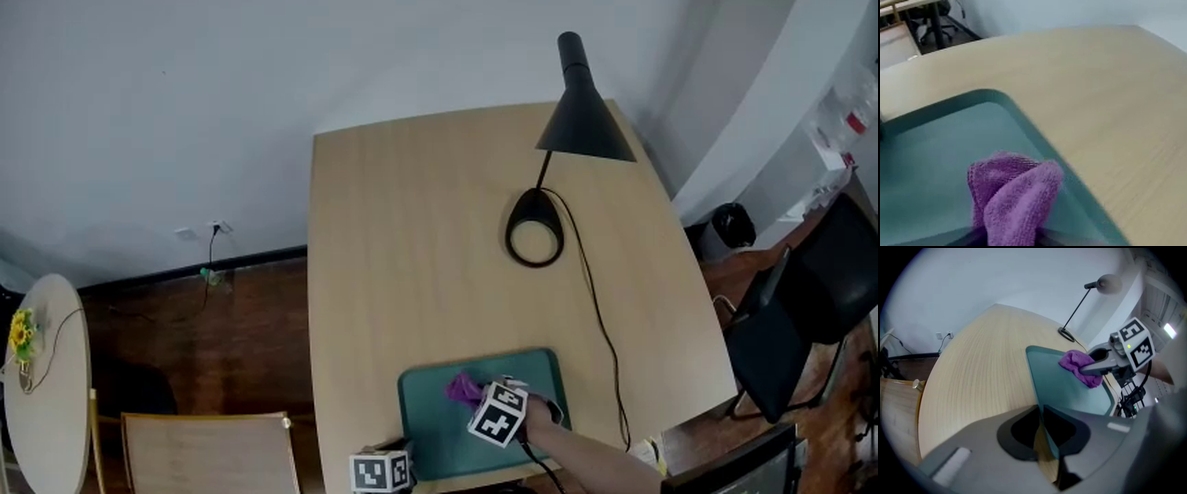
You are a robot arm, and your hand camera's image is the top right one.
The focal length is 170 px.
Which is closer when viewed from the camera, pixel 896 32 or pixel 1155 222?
pixel 1155 222

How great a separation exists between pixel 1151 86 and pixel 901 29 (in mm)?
1111

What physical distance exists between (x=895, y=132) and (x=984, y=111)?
0.108m

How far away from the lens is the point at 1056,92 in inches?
9.37

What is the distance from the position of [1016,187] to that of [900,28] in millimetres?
1132

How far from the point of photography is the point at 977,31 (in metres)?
1.922

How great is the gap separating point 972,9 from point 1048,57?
80.54 inches

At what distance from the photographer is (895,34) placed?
2.272 ft

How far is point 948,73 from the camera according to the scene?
0.838 ft

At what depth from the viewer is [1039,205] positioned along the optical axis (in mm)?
92

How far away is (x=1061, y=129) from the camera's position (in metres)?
0.191

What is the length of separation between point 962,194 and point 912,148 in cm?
7.9

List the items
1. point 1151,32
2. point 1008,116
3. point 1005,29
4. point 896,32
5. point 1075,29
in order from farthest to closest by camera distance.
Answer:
1. point 1005,29
2. point 896,32
3. point 1151,32
4. point 1075,29
5. point 1008,116

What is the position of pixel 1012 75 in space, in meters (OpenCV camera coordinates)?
(-0.031, -0.072, 0.260)

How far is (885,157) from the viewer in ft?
0.467

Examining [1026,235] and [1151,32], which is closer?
[1026,235]

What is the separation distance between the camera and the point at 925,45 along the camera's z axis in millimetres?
2034

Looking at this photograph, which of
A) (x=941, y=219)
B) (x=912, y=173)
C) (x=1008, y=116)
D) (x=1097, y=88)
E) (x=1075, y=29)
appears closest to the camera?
(x=941, y=219)

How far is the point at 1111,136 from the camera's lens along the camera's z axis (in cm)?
19.1

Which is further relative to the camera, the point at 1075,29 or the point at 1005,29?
the point at 1005,29

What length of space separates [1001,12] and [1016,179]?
160.6 cm

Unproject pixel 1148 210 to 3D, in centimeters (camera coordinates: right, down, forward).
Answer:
(10.7, 7.6, 13.5)

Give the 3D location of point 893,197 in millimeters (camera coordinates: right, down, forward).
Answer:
(-125, 65, 117)
